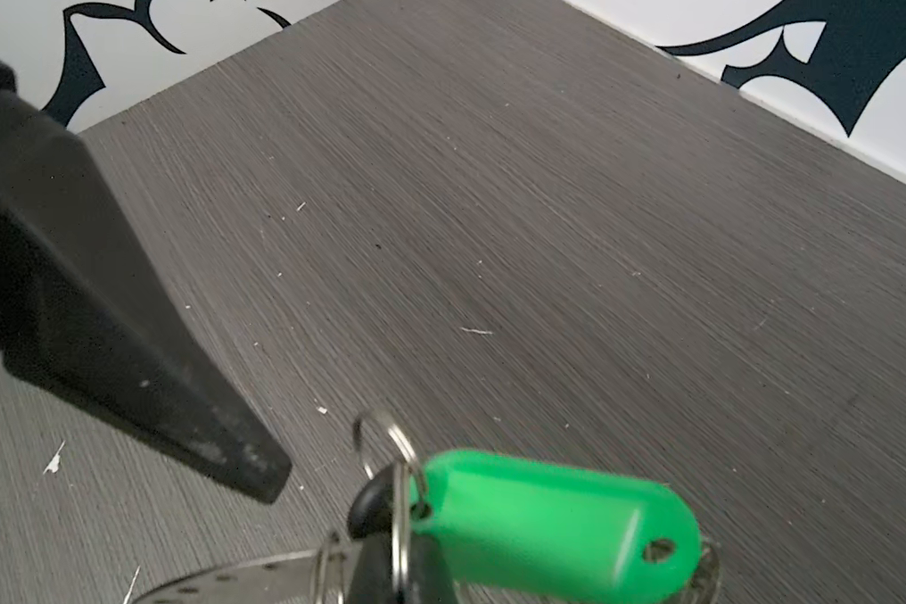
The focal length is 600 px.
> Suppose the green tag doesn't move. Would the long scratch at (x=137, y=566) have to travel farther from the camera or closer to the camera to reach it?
closer
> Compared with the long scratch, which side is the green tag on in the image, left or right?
right
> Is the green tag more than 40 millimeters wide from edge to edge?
no
